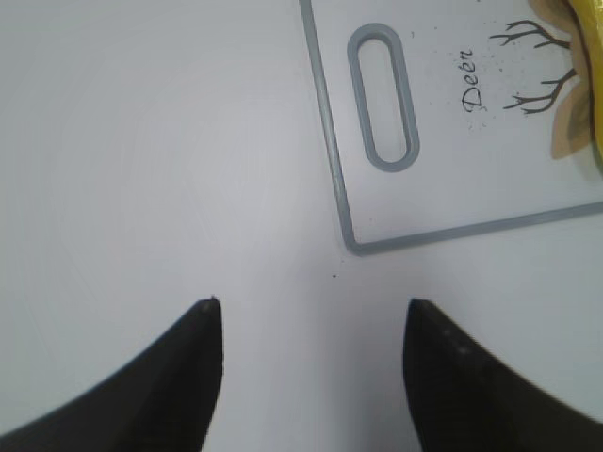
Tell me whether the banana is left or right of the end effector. right
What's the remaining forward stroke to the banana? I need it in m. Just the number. 0.244
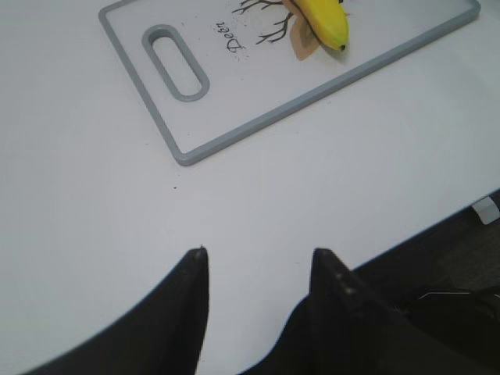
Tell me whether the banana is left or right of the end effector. right
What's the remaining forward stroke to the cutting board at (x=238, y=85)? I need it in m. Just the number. 0.293
